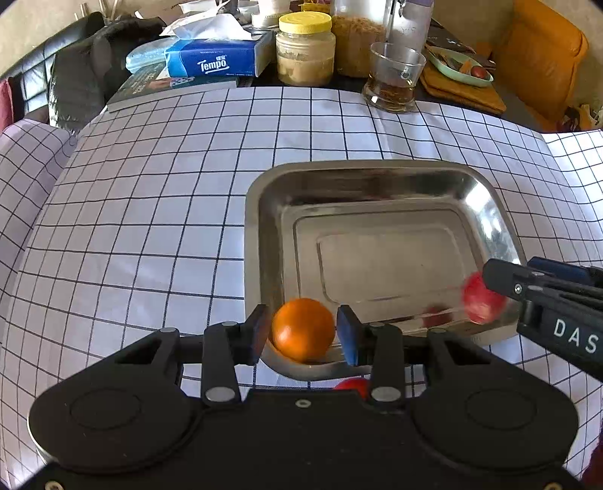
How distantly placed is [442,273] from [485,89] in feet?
1.44

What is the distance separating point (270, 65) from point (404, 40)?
236 mm

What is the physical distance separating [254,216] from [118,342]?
0.17 meters

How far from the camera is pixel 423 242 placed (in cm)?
25.6

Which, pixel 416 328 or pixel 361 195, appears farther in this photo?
pixel 361 195

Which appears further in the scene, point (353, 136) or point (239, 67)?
point (239, 67)

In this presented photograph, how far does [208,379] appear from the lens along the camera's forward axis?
6.5cm

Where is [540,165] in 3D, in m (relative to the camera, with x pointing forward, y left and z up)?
(0.333, -0.395, 0.136)

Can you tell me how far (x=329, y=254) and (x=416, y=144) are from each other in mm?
201

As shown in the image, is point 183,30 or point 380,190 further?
point 183,30

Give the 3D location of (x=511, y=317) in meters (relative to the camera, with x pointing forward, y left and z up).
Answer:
(0.193, -0.182, -0.062)

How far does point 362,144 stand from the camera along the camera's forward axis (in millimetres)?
318

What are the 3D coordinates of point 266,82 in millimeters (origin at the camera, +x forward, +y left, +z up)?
(378, 59, 252)

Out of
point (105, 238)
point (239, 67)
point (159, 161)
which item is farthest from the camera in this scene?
point (239, 67)

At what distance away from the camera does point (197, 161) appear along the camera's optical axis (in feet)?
0.99

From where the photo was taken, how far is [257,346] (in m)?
0.11

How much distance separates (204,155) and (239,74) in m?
0.17

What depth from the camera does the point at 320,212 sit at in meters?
0.27

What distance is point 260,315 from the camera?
127 millimetres

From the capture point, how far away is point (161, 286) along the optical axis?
22.9cm

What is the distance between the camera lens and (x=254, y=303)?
19.1 centimetres

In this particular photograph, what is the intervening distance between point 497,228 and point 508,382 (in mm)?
240

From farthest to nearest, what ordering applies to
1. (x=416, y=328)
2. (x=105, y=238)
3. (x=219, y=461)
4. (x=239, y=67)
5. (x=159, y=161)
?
(x=239, y=67)
(x=159, y=161)
(x=105, y=238)
(x=416, y=328)
(x=219, y=461)
